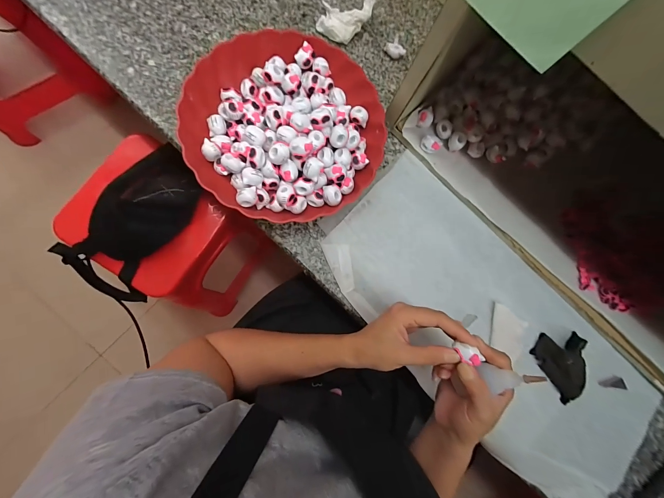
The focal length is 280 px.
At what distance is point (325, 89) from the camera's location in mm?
383

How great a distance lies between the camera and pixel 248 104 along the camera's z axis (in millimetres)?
348

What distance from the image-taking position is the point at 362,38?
43.1 centimetres

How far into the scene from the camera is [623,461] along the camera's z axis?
41.1 centimetres

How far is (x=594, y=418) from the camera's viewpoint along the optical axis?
1.309 feet

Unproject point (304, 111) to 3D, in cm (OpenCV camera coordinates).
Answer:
(-3.4, -17.3, 35.5)

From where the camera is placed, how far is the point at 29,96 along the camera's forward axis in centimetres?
101.9

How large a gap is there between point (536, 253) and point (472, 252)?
0.116 metres

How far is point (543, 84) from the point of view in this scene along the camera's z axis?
0.373m

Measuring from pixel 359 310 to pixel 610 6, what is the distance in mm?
328

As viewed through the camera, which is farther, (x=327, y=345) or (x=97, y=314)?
(x=97, y=314)

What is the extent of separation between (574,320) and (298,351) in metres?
0.423

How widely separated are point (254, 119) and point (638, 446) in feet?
2.331

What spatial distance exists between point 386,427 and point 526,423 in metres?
0.196

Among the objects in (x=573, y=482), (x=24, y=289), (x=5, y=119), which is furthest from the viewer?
(x=24, y=289)

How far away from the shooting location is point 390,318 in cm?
27.9

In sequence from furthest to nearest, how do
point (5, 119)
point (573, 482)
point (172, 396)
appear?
point (5, 119)
point (573, 482)
point (172, 396)

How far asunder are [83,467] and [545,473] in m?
0.525

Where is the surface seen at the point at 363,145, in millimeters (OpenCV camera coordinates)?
(41, -137, 375)

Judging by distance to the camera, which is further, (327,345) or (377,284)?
(377,284)

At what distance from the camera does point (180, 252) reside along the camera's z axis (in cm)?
62.6

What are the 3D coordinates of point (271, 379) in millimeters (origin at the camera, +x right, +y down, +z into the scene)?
(-70, 150, 325)

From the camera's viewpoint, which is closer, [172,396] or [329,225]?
[172,396]
